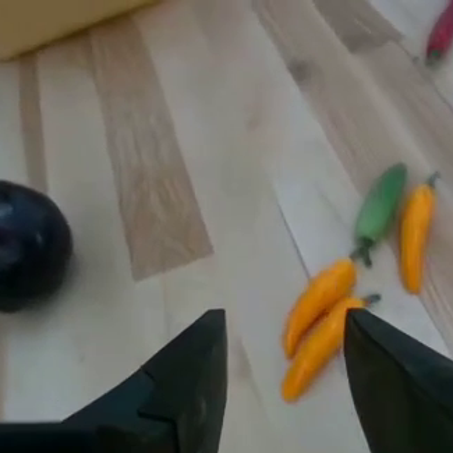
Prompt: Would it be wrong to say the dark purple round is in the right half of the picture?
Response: yes

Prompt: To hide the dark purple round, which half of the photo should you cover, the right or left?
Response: left

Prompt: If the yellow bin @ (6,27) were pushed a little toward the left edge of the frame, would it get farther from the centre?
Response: yes

